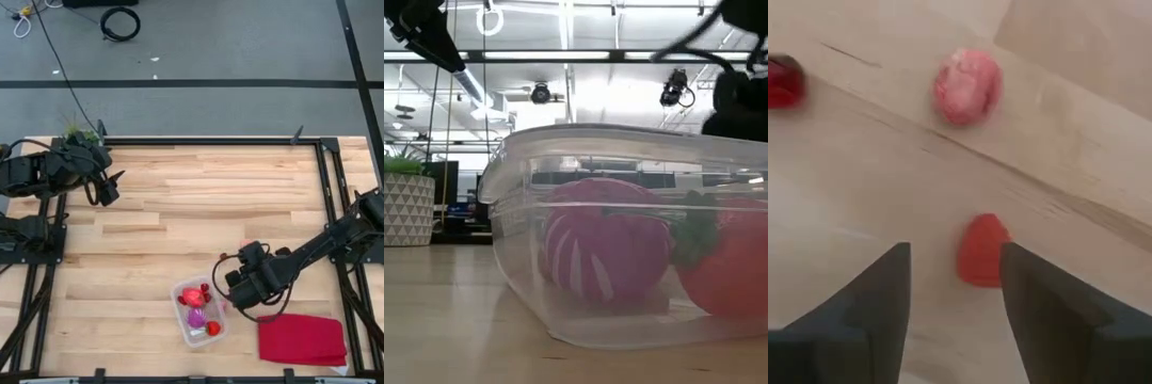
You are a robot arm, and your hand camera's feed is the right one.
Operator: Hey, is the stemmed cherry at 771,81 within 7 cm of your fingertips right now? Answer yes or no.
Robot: No.
